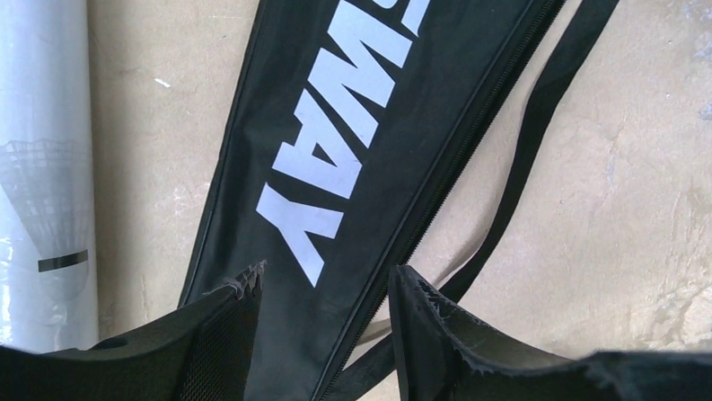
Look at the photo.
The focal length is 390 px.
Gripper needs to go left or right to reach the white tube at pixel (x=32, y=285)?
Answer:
Looks like left.
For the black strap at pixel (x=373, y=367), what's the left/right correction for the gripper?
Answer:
Estimate: 1.9 centimetres right.
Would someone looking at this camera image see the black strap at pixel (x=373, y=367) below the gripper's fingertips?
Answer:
Yes.
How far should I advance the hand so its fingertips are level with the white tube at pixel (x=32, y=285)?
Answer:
1.7 centimetres.
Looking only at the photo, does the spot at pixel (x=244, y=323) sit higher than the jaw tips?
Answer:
No.
